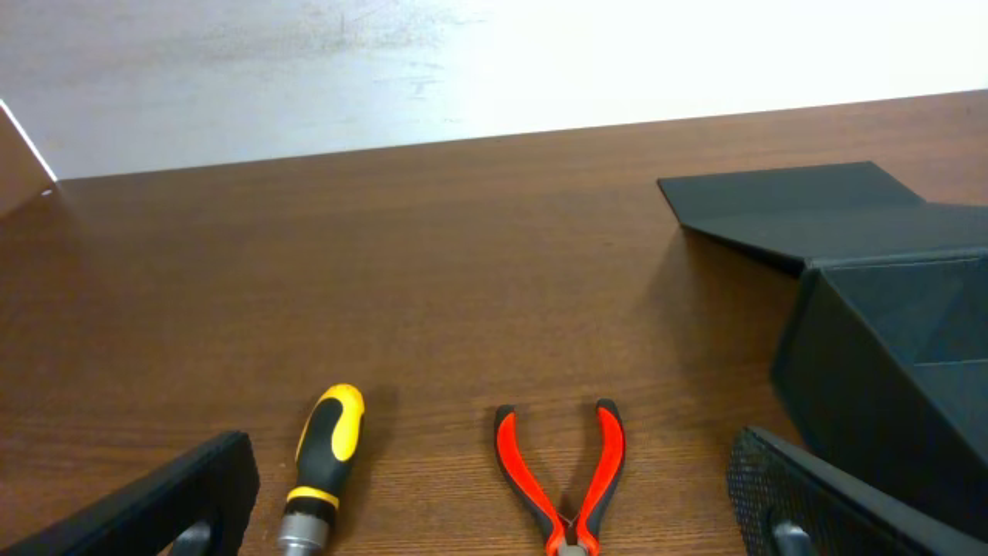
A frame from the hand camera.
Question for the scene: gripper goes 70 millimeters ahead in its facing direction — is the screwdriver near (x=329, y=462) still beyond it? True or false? True.
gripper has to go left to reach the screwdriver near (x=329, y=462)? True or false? True.
